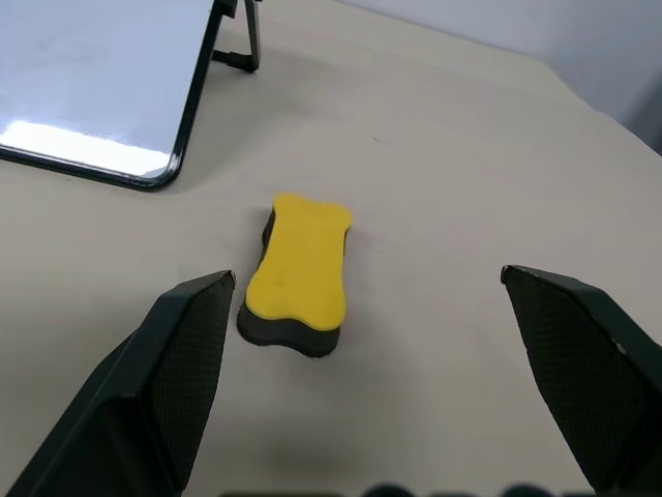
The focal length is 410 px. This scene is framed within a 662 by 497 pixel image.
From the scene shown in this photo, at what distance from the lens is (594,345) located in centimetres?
7.0

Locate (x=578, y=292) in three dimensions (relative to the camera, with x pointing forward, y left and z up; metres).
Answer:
(0.077, -0.048, -0.008)

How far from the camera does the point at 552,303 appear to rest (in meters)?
0.083

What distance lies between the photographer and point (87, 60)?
0.194 m

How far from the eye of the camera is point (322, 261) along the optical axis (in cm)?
16.8

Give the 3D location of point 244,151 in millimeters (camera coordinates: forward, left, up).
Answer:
(229, 46, 54)

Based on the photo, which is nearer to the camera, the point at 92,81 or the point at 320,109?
the point at 92,81

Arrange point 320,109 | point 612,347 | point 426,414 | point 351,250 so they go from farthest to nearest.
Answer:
point 320,109 → point 351,250 → point 426,414 → point 612,347

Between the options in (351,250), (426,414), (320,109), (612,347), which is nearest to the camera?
(612,347)

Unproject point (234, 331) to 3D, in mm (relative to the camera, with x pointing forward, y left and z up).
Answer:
(151, 34, -31)

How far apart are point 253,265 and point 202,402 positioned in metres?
0.097

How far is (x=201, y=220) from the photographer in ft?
0.607

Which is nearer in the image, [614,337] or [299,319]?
[614,337]

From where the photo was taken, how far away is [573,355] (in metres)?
0.075

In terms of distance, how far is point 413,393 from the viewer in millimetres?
144

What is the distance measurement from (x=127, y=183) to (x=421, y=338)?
0.489 ft

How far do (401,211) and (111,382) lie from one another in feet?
0.615

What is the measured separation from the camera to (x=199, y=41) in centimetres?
20.4

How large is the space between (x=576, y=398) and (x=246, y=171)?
18.2cm

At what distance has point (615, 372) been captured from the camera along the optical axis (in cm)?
6.5

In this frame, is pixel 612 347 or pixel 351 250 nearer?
pixel 612 347

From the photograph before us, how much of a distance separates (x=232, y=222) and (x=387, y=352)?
0.297 ft

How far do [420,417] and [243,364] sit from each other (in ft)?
0.206
